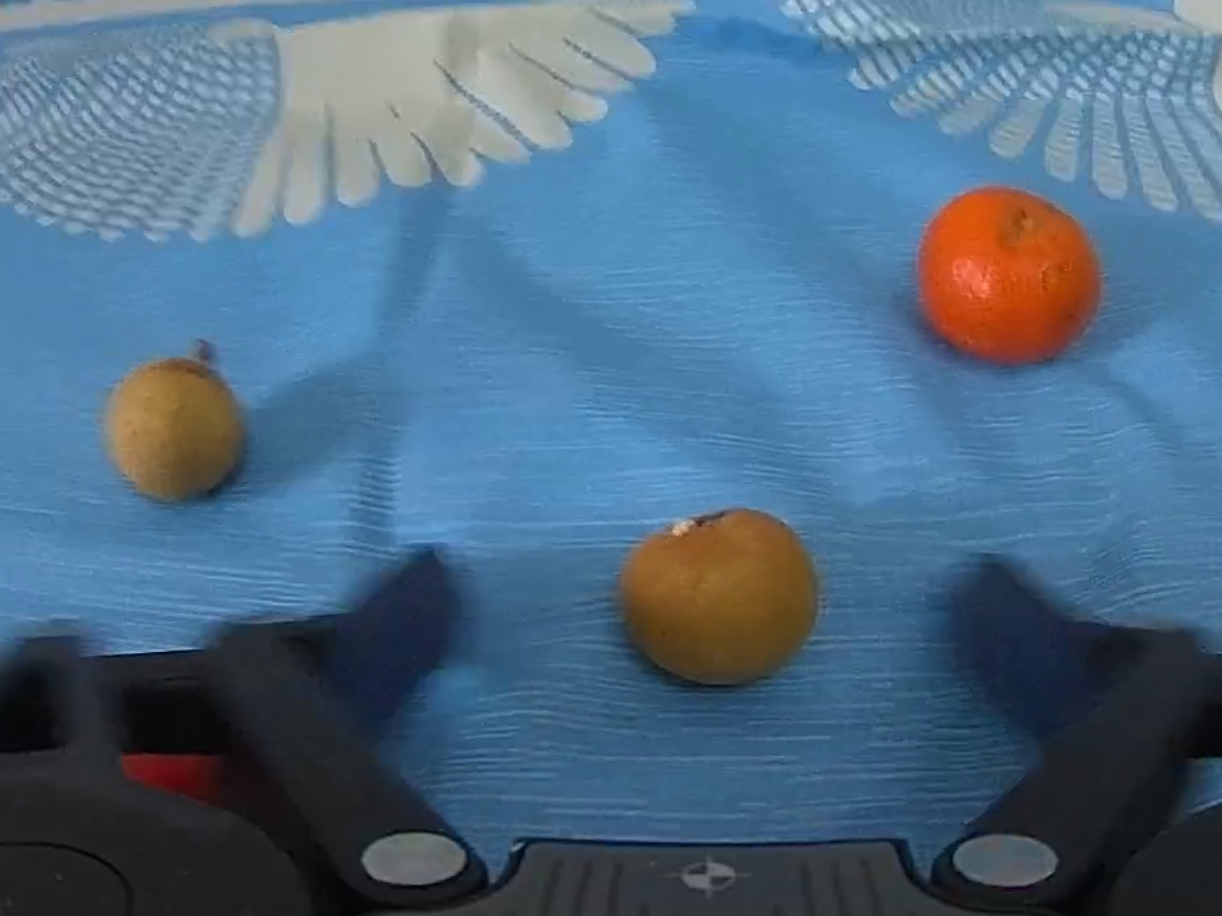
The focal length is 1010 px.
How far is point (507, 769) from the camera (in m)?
0.126
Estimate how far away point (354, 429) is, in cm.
17.4
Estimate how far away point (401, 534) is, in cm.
15.7
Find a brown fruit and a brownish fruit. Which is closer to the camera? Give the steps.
Brown fruit: at (719, 598), depth ≈ 13.1 cm
Brownish fruit: at (175, 429), depth ≈ 15.4 cm
Comparison: 13.1 < 15.4
Closer to the camera: brown fruit
